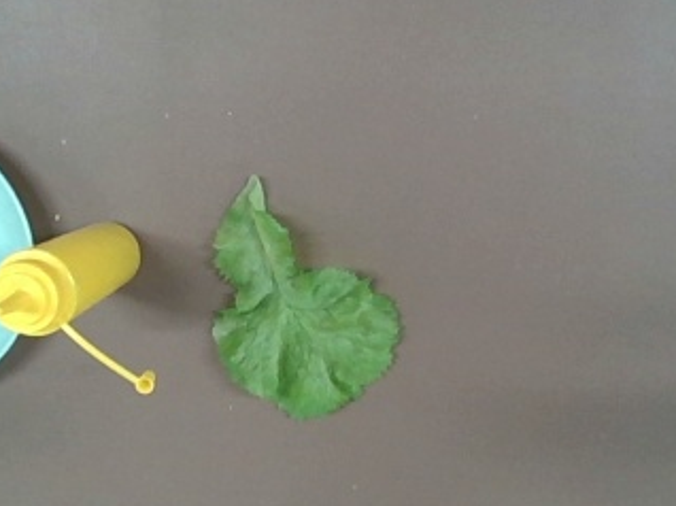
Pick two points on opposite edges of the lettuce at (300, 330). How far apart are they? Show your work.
True span ≈ 14.5 cm
Edge pixels: (213, 250), (365, 389)
Span in pixels = √((365 − 213)² + (389 − 250)²) = 206 px
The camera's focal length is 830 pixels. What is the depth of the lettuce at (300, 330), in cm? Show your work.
Distance from the camera = focal length × true span ÷ span in pixels = 830 × 14.5 ÷ 206 = 58.4 cm
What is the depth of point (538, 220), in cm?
56.3
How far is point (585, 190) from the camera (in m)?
0.558
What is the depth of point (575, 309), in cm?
57.2
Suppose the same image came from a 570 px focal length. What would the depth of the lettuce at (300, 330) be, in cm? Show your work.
Distance from the camera = focal length × true span ÷ span in pixels = 570 × 14.5 ÷ 206 = 40.1 cm
